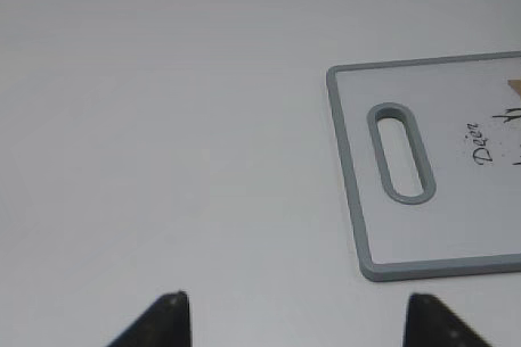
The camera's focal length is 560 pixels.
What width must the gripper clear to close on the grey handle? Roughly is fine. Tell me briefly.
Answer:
Probably around 4 cm.
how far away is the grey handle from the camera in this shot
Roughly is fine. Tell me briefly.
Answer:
The grey handle sits about 48 cm away.
